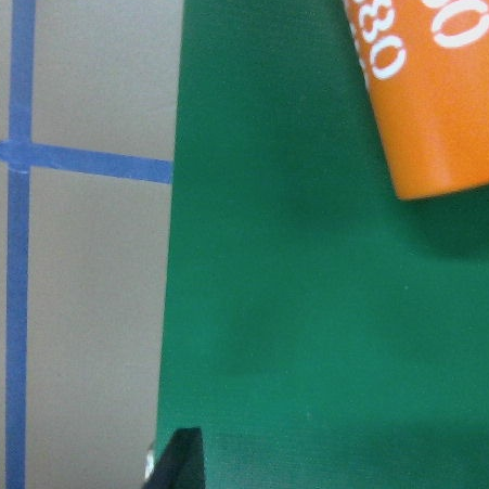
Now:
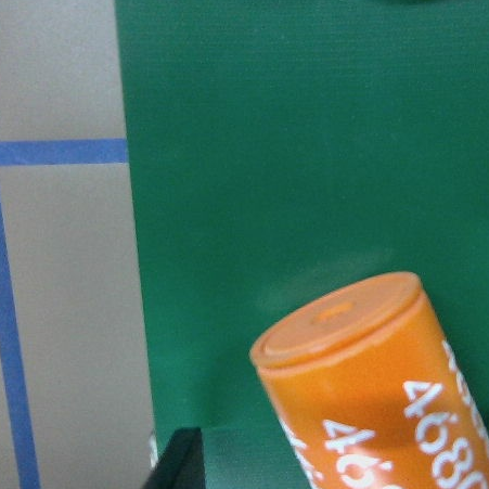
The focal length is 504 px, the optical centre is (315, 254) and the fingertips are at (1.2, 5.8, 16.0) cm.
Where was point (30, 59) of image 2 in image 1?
[80, 70]
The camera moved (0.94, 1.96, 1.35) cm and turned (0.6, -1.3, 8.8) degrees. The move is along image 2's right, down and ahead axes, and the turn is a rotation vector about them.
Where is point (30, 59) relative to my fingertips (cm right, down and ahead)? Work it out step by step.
Match in image 1: (80, 70)
Lens distortion: small
Without the rotation = (80, 70) rotated by (-0.6, 1.3, -8.8) degrees = (70, 115)
Shift in y = 115 − 59 = 56 px
Pixels from centre = 115 − 254 = -139 px
Depth = (focal length × move down − pixels from centre × move ahead) / shift = (504 × 1.96 − (-139) × 1.35) / 56 = (987.84 − (-187.65)) / 56 = 1175.49 / 56 = 21.0 cm
Right of the camera = (x − centre x) × depth / focal length = (30 − 315) × 21.0 / 504 = -11.9 cm
Down from the camera = (y − centre y) × depth / focal length = (59 − 254) × 21.0 / 504 = -8.1 cm
Offset = (right, down, depth) − fingertips = (-11.9, -8.1, 21.0) − (1.2, 5.8, 16.0) = (-13.1, -13.9, 5.0) cm
Between the fingers? no
